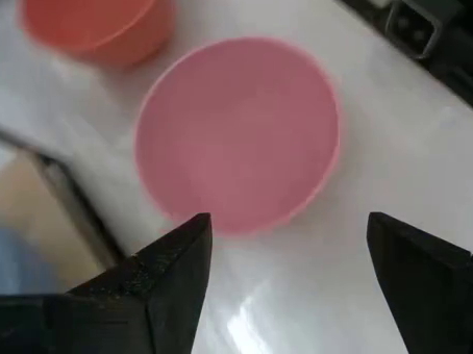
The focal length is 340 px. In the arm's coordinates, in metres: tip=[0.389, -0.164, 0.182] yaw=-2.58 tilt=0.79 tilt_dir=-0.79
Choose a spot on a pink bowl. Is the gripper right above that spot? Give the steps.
Pink bowl: at (239, 124)
Going straight down, the gripper lands at: (322, 282)
Error right in the image ≈ -0.062 m
Error up in the image ≈ 0.135 m
Image right, in the arm's axes = (cos(yaw), sin(yaw)) = (cos(-2.58), sin(-2.58)) = (-0.846, -0.533)
Image up, in the arm's axes = (-sin(yaw), cos(yaw)) = (0.533, -0.846)
Move = error right · image right + error up · image up = -0.062 · (-0.846, -0.533) + 0.135 · (0.533, -0.846) = (0.124, -0.081) m
New position = tip + move = (0.389, -0.164) + (0.124, -0.081) = (0.513, -0.245) m
Distance to move = √(0.124² + (-0.081)²) = 0.148 m
Lined up (within 0.02 m)? 0.148 ≥ 0.02, so no
